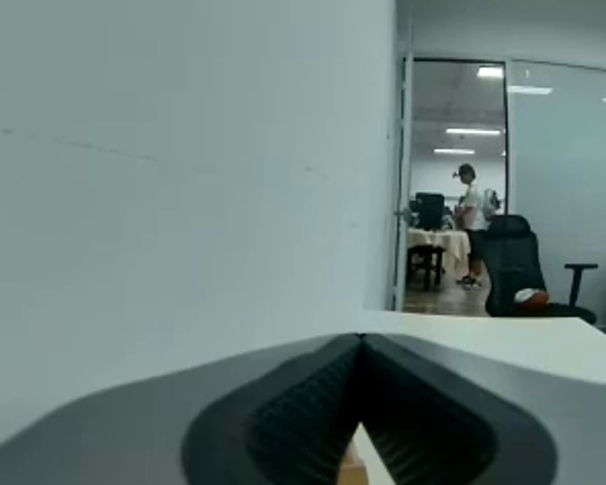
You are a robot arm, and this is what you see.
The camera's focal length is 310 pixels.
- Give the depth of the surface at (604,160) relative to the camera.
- Measured from the camera, the surface at (604,160) is 157.0 centimeters away.
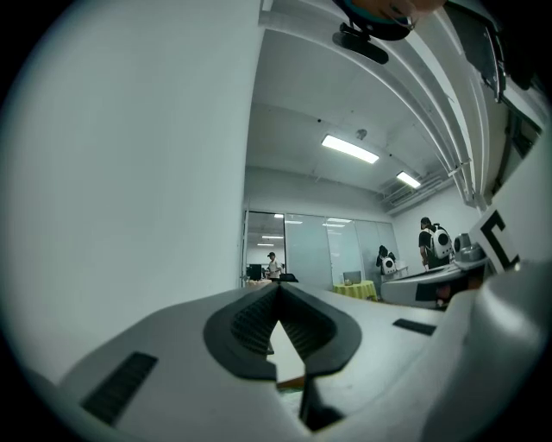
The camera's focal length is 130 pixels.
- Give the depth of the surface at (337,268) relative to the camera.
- Measured from the camera, the surface at (337,268) is 257.5 centimeters away.
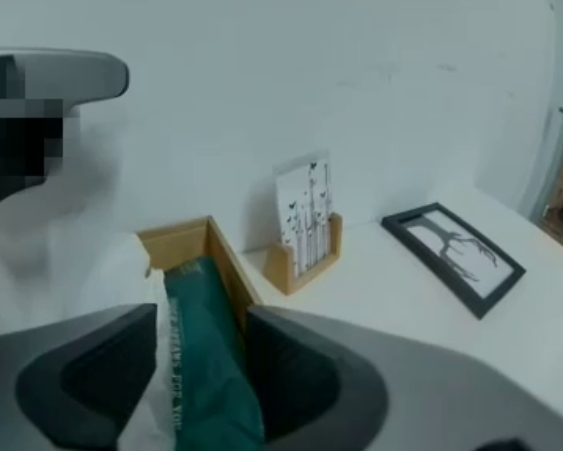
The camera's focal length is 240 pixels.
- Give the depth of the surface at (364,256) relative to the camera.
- Measured from the camera, the surface at (364,256) is 34.9 centimeters away.
